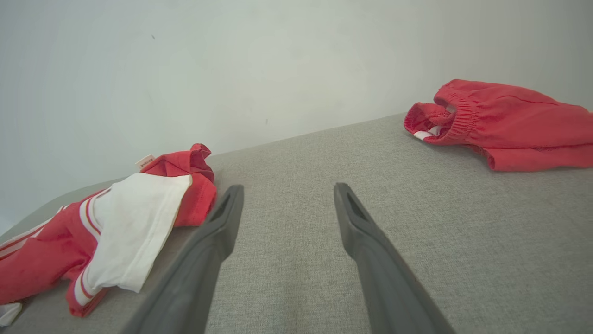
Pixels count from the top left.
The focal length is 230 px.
Between the surface at (509, 111) and the surface at (275, 118), the distance is 18 inches.
From the lens, the plain red garment at (505, 125) is about 9 inches away.
The distance between the lens and the surface at (512, 229) is 7 inches.
Given the surface at (509, 111) and the surface at (287, 285), the farther one from the lens is the surface at (509, 111).
The depth gap between the surface at (473, 320) and the farther surface at (119, 281) is 3 inches.
The surface at (275, 118) appears at a camera distance of 23 inches.
Looking through the camera, the surface at (297, 128) is about 23 inches away.
The vector from the surface at (119, 281) to the plain red garment at (505, 125) has a length of 16 inches.
